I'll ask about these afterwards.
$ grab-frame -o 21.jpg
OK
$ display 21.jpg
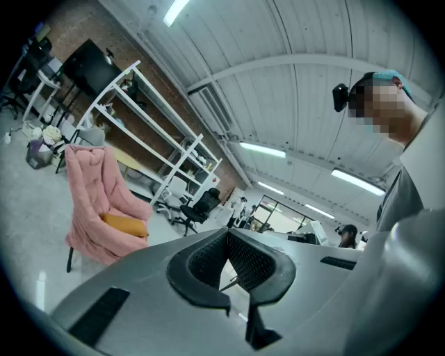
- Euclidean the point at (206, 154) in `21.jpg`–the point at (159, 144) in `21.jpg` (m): 1.3
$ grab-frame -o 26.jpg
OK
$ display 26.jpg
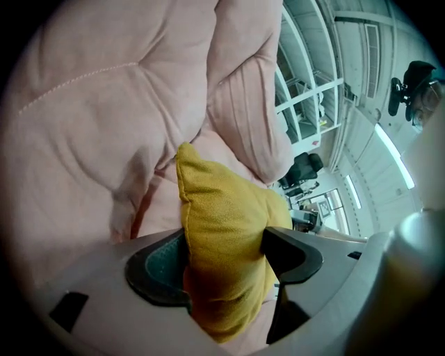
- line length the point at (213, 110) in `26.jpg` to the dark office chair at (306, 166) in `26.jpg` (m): 2.0
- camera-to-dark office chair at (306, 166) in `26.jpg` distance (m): 1.6
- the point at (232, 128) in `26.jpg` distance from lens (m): 0.2
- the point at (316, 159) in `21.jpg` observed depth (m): 1.8
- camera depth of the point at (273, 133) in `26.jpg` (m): 0.2
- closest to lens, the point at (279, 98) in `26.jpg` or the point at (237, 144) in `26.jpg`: point at (237, 144) in `26.jpg`
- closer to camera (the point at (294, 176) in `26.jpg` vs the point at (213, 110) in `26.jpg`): point at (213, 110) in `26.jpg`
